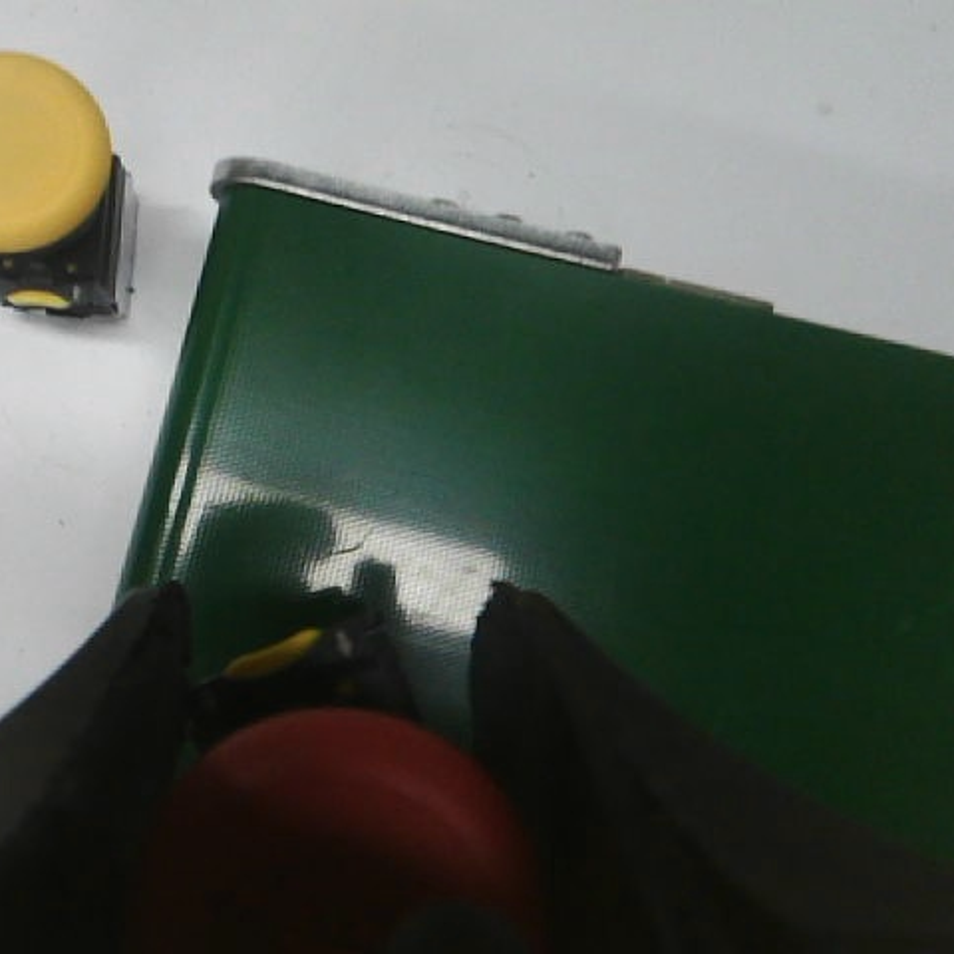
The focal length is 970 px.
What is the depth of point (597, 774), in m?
0.088
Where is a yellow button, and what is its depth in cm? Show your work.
Position in the image: (6, 140)
Opposite edges: (5, 52), (5, 251)
Size in the image = 251 - 52 = 199 px
Physical size: about 3.8 cm
Distance = focal length * physical size / size in the image = 970 * 3.8 / 199 = 18.5 cm
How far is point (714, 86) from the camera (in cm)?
27.4
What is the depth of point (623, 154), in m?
0.269
